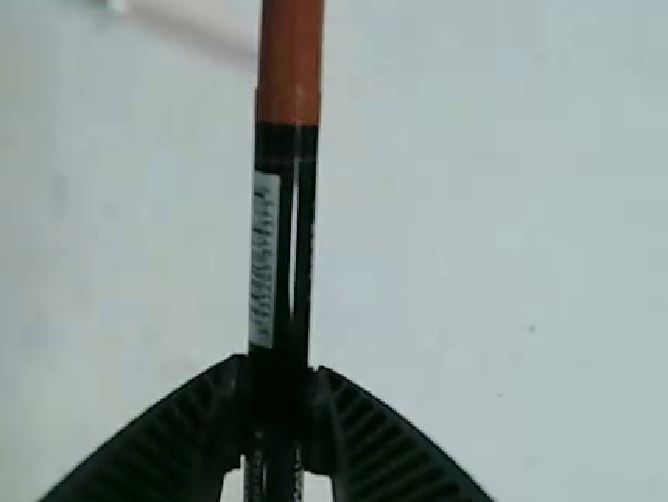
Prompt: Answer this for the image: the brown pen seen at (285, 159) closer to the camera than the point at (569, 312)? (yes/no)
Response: Yes

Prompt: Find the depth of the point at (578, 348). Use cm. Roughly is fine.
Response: Around 30 cm

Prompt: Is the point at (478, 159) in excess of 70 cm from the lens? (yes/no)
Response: No

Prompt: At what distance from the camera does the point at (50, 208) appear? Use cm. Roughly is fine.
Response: Around 25 cm

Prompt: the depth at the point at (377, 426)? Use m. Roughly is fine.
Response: Around 0.11 m

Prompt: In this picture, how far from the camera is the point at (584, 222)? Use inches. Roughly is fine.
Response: Around 12 in

